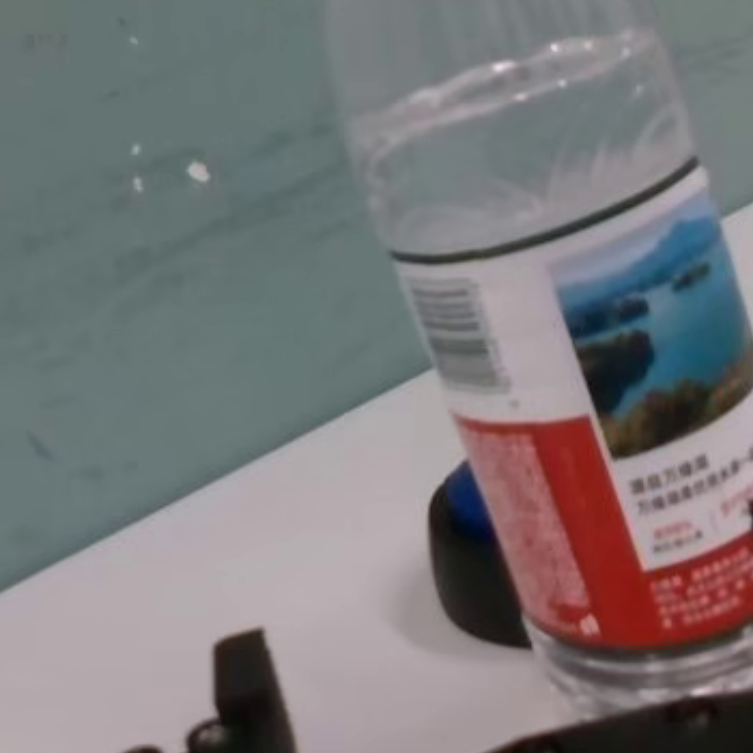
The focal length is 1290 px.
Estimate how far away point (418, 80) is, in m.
0.242
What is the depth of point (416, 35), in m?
0.241
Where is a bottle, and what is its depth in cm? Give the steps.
Position in the image: (534, 181)
Endpoints: (412, 307), (712, 207)
Span in pixels = sqrt((712 - 412)^2 + (307 - 207)^2) = 316 px
Actual span ≈ 5.9 cm
Distance = focal length * actual span / span in pixels = 1290 * 5.9 / 316 = 24.1 cm
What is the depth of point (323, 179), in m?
0.552
